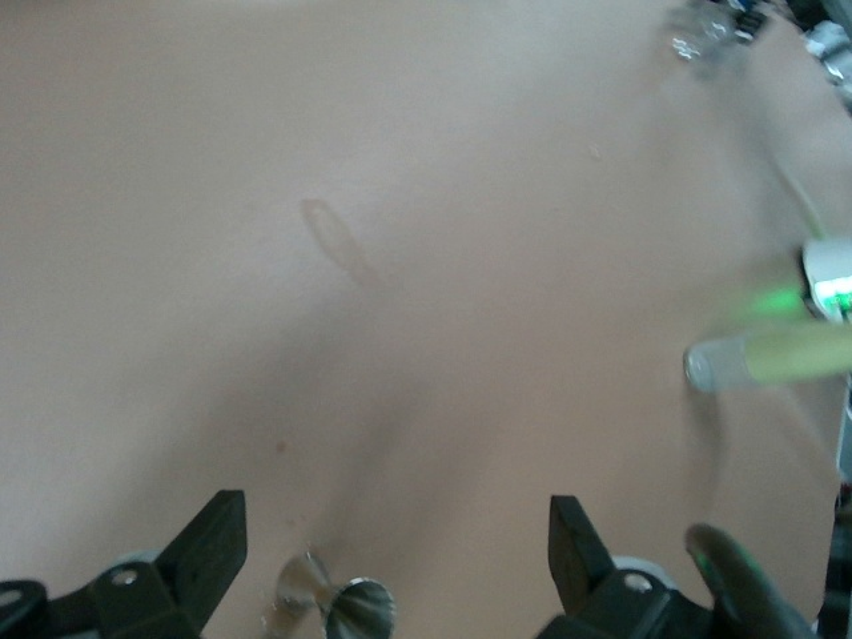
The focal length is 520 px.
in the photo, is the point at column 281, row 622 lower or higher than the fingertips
In the photo, the point at column 281, row 622 appears lower than the fingertips.

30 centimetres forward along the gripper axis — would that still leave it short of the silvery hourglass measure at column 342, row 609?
nope

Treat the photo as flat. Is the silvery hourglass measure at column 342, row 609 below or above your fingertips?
The silvery hourglass measure at column 342, row 609 appears below the fingertips in the photo.

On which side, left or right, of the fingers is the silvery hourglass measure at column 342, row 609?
The answer is left.

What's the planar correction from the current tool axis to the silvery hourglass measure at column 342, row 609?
Move the gripper 4.5 centimetres left and 13.0 centimetres down.

